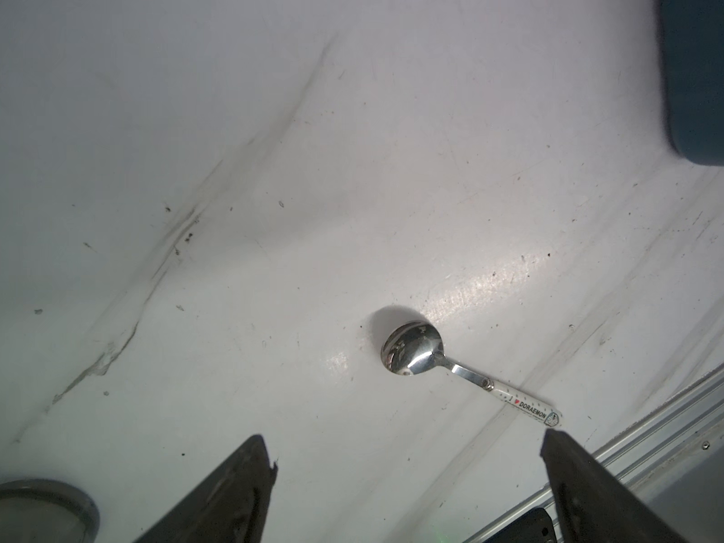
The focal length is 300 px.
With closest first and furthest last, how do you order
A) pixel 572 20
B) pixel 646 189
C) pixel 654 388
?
pixel 572 20 < pixel 646 189 < pixel 654 388

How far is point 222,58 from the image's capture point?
0.148m

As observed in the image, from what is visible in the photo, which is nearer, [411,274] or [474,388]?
[411,274]

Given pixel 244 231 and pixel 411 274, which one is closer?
pixel 244 231

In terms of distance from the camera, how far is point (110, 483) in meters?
0.190

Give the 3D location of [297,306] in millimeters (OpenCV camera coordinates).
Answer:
(-36, 19, 183)

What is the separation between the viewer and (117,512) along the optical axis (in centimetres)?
19.6

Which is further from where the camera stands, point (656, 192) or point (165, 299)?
point (656, 192)

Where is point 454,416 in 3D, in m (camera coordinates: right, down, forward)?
(0.072, 0.104, 0.227)

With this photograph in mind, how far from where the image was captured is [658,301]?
239 mm

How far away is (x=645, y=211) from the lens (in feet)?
0.695

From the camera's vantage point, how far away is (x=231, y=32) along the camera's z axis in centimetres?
14.6

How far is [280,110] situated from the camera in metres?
0.157

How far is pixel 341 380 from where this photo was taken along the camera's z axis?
0.201m

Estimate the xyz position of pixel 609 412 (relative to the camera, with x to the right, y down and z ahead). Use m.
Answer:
(0.237, 0.127, 0.264)

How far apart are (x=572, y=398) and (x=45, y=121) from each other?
1.217 ft

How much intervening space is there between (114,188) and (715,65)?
33.4 cm

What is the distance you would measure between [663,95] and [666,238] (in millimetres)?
105

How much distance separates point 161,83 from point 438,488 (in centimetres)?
30.1

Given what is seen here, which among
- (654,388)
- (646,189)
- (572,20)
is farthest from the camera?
(654,388)

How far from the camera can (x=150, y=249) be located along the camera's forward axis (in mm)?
163

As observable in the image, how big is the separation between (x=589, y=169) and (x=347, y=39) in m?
0.175

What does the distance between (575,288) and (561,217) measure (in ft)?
0.187
